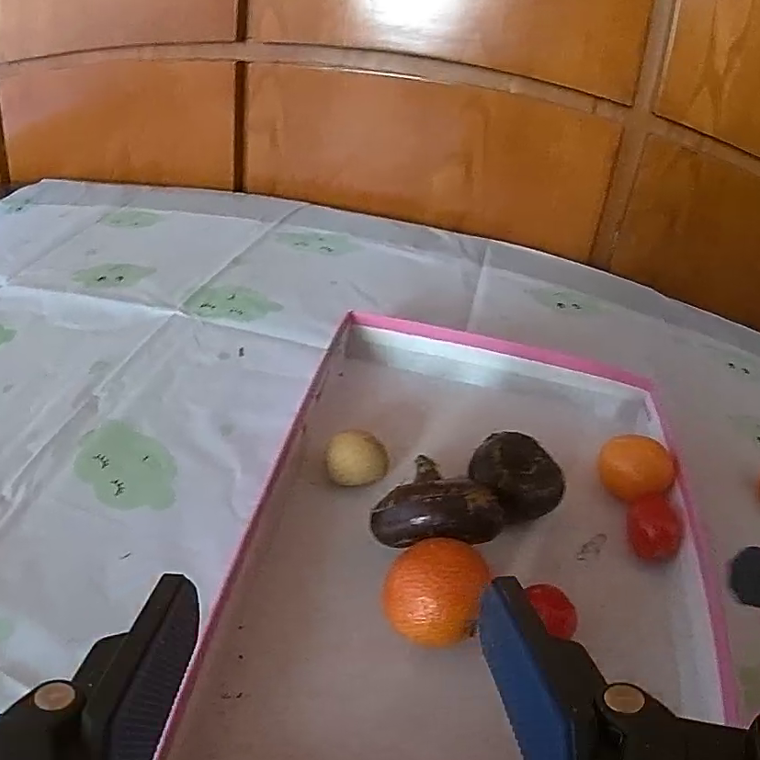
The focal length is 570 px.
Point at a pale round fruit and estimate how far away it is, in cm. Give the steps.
Position in the image: (357, 457)
Endpoints: (324, 458), (389, 458)
Span in pixels = 389 - 324 = 65 px
Actual span ≈ 2.8 cm
Distance = focal length * actual span / span in pixels = 570 * 2.8 / 65 = 24.6 cm
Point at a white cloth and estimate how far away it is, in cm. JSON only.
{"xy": [20, 392], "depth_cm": 30.0}
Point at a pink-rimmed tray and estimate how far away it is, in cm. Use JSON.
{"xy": [695, 547], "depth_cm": 21.4}
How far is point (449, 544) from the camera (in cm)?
19.4
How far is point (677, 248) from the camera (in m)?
0.468
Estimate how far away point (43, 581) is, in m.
0.211
